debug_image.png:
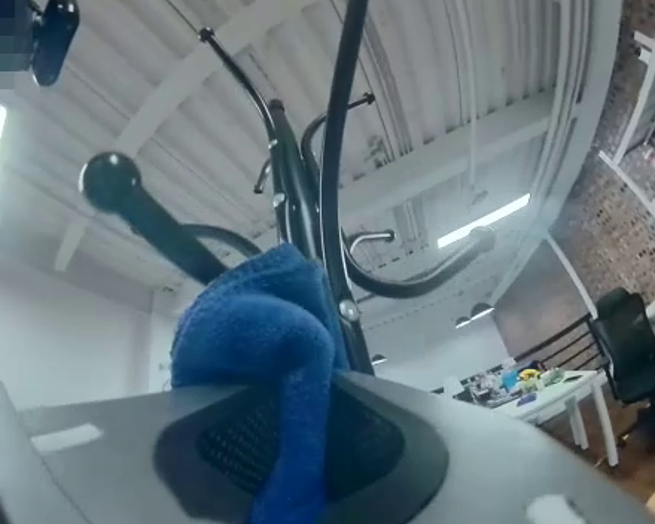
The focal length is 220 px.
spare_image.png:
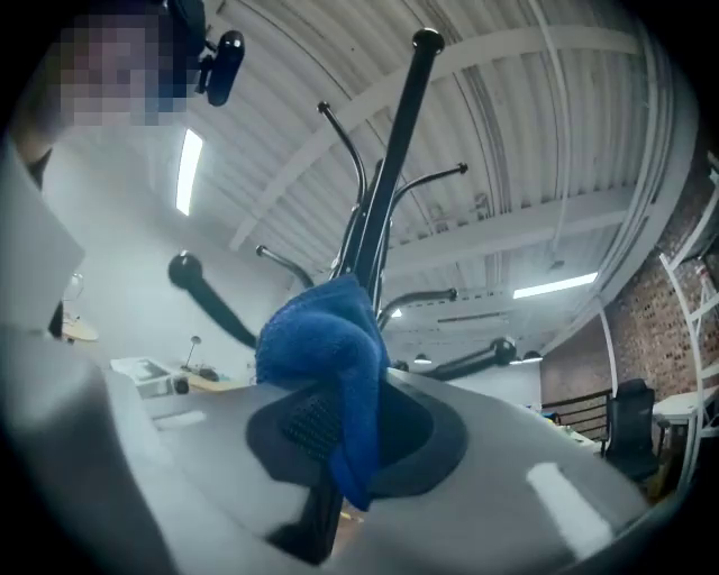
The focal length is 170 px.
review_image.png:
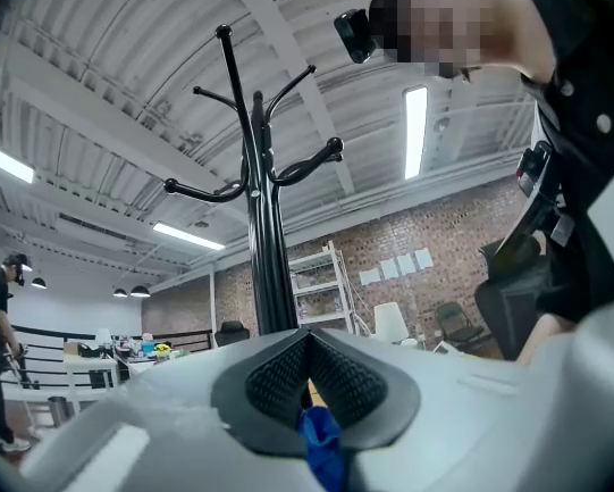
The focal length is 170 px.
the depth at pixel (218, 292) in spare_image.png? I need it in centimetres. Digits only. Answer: 230
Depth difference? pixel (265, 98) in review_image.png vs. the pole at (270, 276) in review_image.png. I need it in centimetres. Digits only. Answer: 110
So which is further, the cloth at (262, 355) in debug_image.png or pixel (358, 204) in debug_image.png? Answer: pixel (358, 204) in debug_image.png
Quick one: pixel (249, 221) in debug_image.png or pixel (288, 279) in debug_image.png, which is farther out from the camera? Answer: pixel (249, 221) in debug_image.png
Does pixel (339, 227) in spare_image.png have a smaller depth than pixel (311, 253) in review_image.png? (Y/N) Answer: Y.
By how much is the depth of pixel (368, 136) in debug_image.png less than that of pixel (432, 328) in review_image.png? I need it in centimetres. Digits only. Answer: 30
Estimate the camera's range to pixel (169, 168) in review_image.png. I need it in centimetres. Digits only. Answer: 141
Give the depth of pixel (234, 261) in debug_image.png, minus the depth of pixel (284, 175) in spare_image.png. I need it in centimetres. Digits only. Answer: 116
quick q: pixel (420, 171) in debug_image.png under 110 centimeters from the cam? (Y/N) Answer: N.
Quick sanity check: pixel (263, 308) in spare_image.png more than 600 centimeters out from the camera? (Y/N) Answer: N.
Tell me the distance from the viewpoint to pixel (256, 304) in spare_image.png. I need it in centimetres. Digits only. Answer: 278
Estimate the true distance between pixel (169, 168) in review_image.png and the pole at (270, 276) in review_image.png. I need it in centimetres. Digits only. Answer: 204
